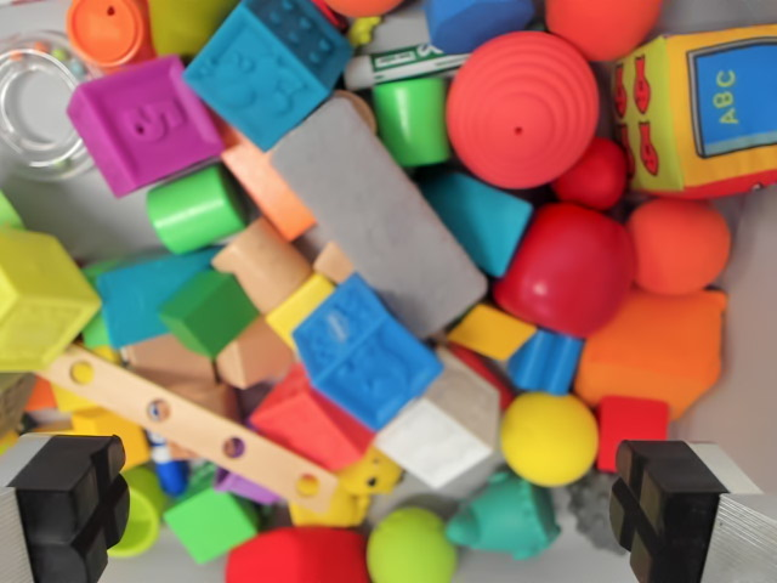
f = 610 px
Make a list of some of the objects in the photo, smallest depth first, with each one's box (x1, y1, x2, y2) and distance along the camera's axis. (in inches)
1. blue square block: [185, 0, 352, 151], 11.5 in
2. red ribbed dome toy: [447, 32, 600, 188], 11.9 in
3. colorful ABC soft cube: [614, 26, 777, 198], 12.0 in
4. blue square block: [294, 274, 443, 431], 12.2 in
5. gray rectangular block: [272, 98, 487, 338], 12.4 in
6. yellow-green cube block: [0, 228, 101, 372], 12.4 in
7. purple cube block: [68, 56, 225, 197], 12.7 in
8. green cylinder block: [148, 0, 239, 58], 12.9 in
9. green cylinder block: [374, 78, 450, 168], 13.2 in
10. blue square block: [421, 172, 533, 277], 13.8 in
11. teal textured cube: [159, 270, 259, 358], 13.8 in
12. green cylinder block: [147, 165, 246, 254], 13.9 in
13. blue square block: [97, 249, 220, 349], 14.0 in
14. yellow ball: [501, 392, 599, 487], 15.0 in
15. clear plastic ring rattle: [0, 32, 96, 181], 15.0 in
16. purple cube block: [214, 469, 282, 505], 15.0 in
17. blue square block: [507, 330, 584, 396], 15.4 in
18. wooden strip with holes: [38, 345, 338, 513], 15.4 in

